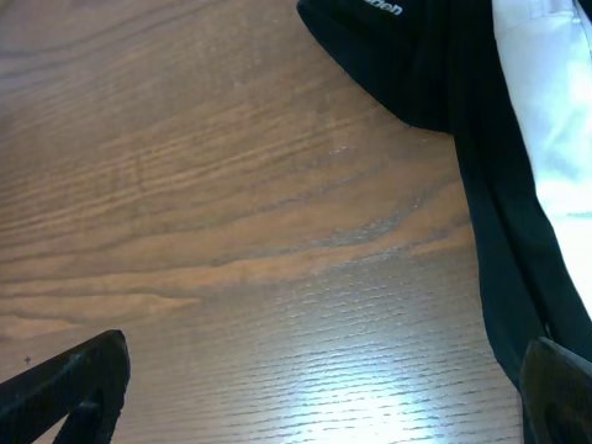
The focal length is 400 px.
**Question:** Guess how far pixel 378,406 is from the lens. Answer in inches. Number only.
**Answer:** 9.1

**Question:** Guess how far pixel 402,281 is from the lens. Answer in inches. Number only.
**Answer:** 9.0

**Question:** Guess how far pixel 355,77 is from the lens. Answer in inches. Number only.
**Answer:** 9.3

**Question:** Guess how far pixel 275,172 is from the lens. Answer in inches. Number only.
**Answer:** 10.1

